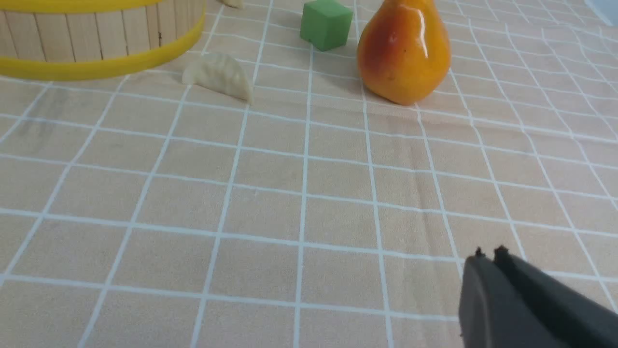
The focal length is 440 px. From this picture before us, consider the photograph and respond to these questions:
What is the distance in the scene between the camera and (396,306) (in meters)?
0.240

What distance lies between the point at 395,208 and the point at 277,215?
8.0 cm

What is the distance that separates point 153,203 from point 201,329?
3.48 inches

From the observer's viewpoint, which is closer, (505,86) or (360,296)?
(360,296)

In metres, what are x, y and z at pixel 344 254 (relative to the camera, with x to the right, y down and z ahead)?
(0.016, 0.043, 0.260)

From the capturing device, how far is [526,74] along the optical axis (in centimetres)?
46.8

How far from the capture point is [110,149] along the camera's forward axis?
292 millimetres

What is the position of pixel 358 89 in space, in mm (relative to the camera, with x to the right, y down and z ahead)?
(36, -84, 395)

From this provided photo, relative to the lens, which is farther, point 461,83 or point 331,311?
point 461,83

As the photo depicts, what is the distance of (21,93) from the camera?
31.7 cm

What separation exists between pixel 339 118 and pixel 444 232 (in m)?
0.129

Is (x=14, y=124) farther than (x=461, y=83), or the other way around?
(x=461, y=83)

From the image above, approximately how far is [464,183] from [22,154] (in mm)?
297

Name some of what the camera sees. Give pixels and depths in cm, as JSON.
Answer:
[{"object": "dumpling", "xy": [217, 75], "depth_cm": 37.1}]

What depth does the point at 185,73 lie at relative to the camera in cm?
36.8

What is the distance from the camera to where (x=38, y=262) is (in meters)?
0.225

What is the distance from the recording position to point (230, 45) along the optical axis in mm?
414

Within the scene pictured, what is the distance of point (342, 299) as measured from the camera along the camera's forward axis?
238 millimetres
